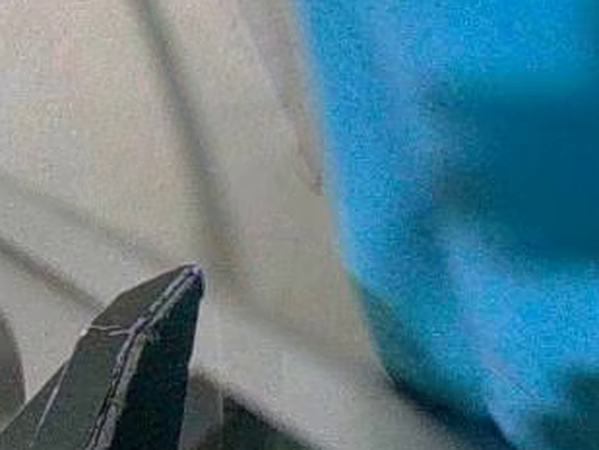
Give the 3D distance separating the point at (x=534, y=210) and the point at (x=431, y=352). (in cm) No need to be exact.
5
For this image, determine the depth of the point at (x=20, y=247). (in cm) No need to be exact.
23
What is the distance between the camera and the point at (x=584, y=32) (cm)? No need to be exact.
9
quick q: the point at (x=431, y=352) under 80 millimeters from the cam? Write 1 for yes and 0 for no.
0
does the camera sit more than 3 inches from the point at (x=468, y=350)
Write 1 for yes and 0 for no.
1
